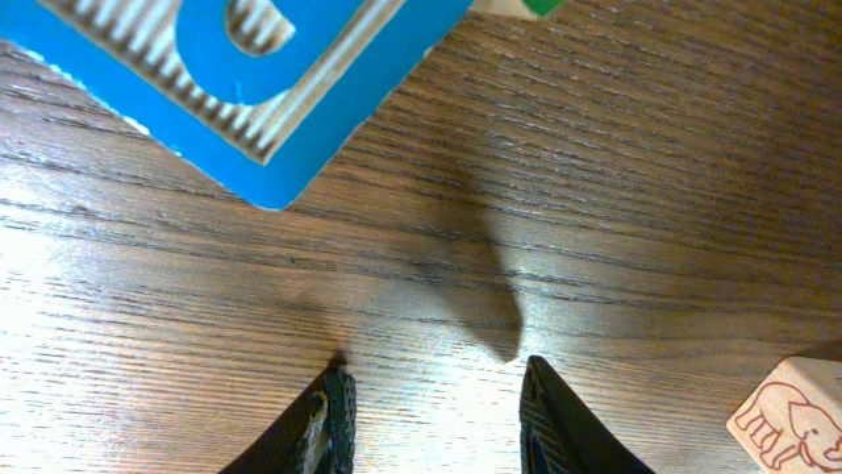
how far do I still have to push forward to be even with the elephant-printed wooden cube at (x=784, y=425) -> That'd be 1.0 centimetres.
To point the jaws dead-on at the elephant-printed wooden cube at (x=784, y=425), how much should they move horizontally and vertically in the gripper's own frame? -> The move is 10.0 centimetres right and 2.4 centimetres down.
